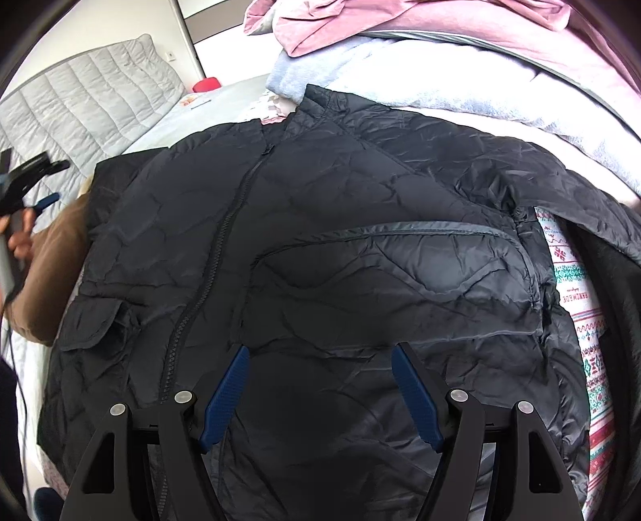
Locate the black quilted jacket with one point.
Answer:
(320,241)

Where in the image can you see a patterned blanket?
[577, 305]

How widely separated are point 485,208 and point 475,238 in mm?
80

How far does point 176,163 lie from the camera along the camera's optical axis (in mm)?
315

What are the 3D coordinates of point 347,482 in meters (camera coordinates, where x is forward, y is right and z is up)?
(0.088, 0.014, -0.113)

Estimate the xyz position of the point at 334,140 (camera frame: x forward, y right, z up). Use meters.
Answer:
(0.314, 0.019, 0.165)

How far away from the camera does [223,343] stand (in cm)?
15.6

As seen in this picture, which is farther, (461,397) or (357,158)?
(357,158)

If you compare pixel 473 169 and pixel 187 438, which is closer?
pixel 187 438

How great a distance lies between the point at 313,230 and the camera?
0.695 feet

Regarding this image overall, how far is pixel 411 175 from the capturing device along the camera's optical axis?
0.776ft

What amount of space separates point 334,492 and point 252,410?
6.8 centimetres

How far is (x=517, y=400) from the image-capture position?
0.088m

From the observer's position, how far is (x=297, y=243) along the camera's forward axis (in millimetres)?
180

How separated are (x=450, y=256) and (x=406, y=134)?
228 mm

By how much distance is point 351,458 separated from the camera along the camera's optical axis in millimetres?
97

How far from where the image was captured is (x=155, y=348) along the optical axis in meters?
0.163

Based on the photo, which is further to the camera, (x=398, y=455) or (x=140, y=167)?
(x=140, y=167)

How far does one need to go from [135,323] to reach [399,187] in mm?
283
